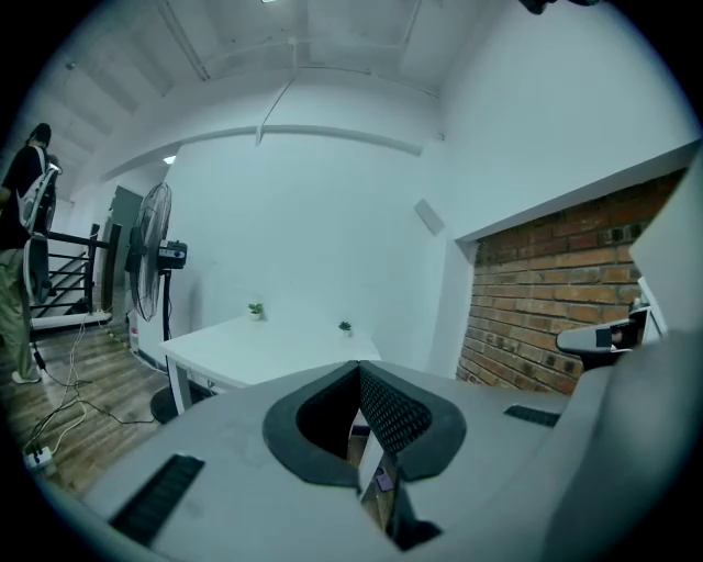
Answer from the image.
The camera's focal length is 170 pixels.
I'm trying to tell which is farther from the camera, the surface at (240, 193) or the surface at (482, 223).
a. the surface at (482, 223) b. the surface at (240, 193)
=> b.
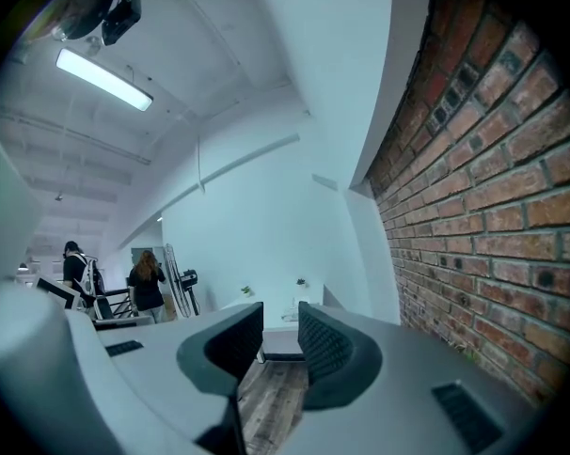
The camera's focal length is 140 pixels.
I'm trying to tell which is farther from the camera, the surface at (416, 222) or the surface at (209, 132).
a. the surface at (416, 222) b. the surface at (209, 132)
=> b.
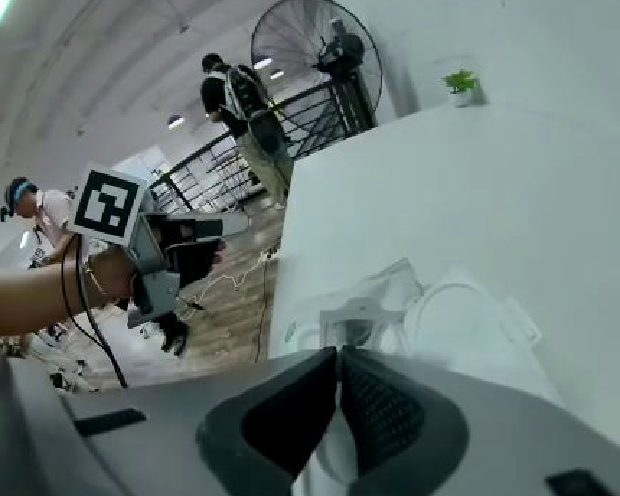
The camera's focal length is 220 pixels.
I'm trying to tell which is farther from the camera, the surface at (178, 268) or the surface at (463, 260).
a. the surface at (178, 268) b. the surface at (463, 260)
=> a.
